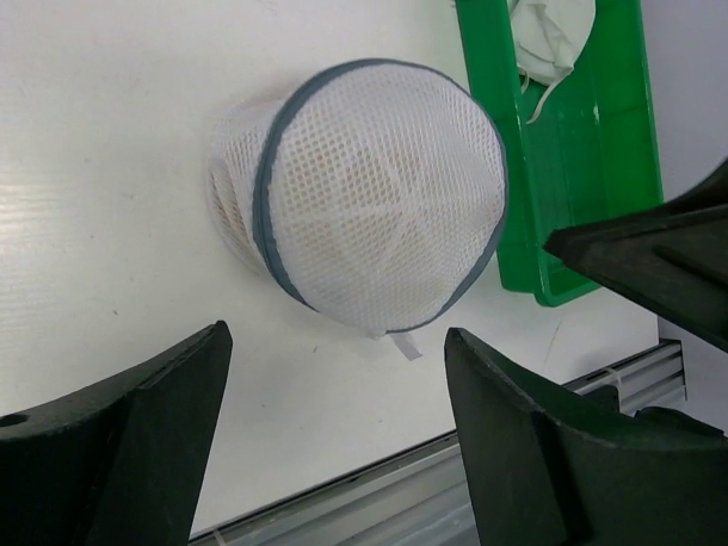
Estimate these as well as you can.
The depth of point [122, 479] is 8 cm.
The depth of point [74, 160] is 29 cm.
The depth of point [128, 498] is 8 cm.
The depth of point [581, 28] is 51 cm.
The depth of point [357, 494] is 40 cm.
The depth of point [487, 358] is 11 cm.
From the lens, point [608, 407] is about 59 cm away.
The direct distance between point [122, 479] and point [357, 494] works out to 35 cm.
